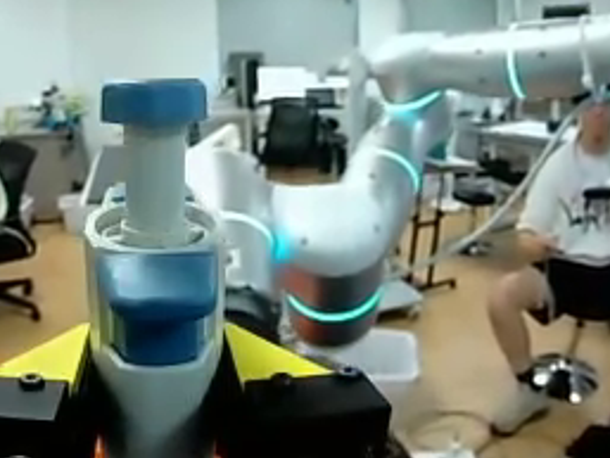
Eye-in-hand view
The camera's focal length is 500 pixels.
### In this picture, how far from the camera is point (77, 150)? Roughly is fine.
around 379 centimeters

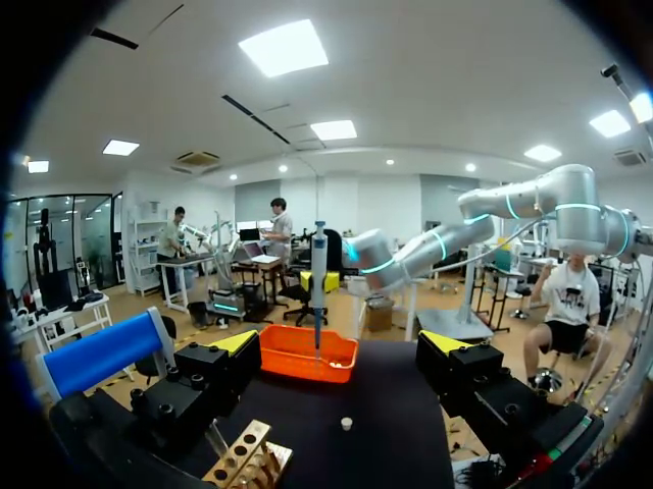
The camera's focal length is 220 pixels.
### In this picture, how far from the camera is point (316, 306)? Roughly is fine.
around 37 centimeters

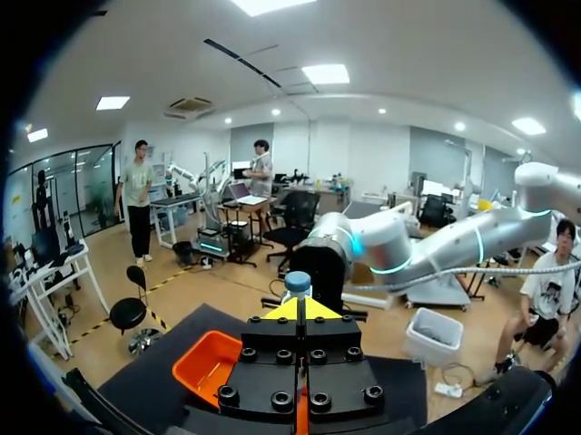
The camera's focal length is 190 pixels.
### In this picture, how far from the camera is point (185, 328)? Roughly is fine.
around 43 centimeters

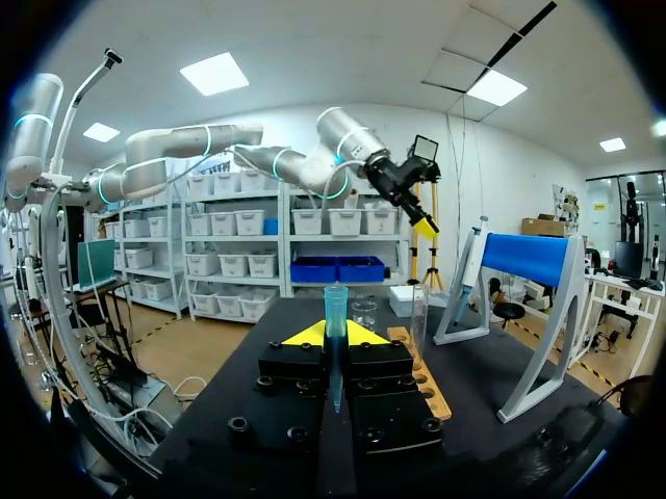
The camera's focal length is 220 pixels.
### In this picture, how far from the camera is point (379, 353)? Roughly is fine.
around 8 centimeters

